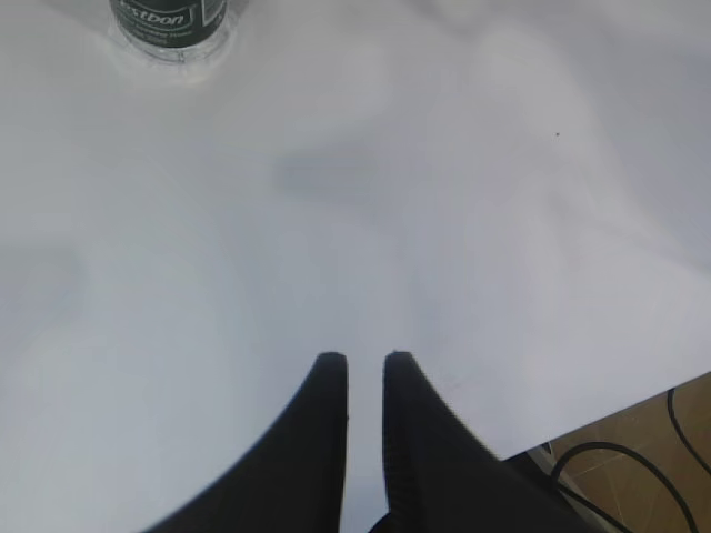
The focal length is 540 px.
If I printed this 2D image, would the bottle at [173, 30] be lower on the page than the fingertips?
No.
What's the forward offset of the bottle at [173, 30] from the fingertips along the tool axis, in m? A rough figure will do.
Approximately 0.19 meters.
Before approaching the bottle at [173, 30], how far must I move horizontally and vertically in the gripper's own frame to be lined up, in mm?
93 millimeters left, then 76 millimeters up.
